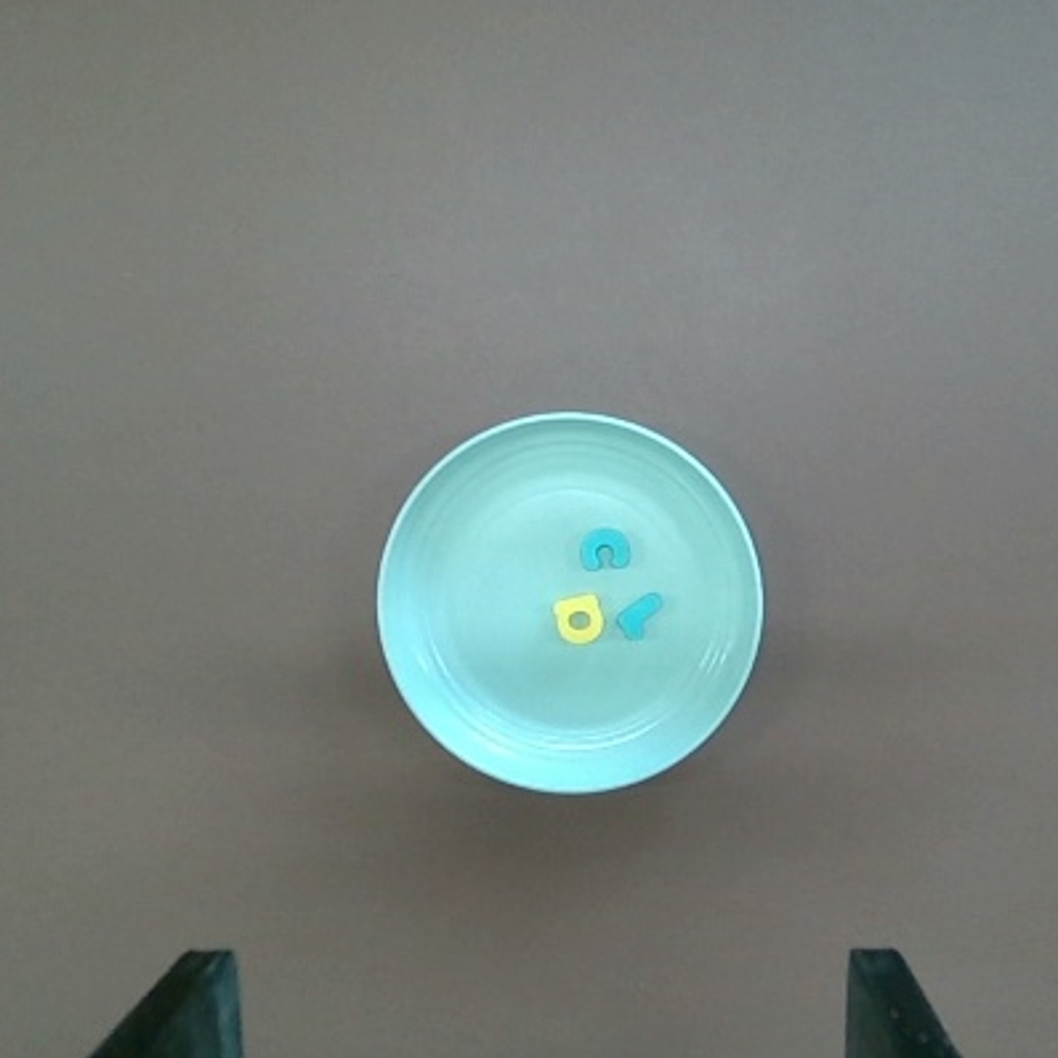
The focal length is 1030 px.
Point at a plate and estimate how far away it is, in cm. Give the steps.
Position in the image: (578, 511)
Edge pixels: (378, 603), (761, 603)
Apparent size = 761 - 378 = 383 px
Actual size: about 19.7 cm
Depth = focal length * actual size / apparent size = 1030 * 19.7 / 383 = 53.0 cm
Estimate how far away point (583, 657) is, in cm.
55.4
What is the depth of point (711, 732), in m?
0.564
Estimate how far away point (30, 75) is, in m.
0.519
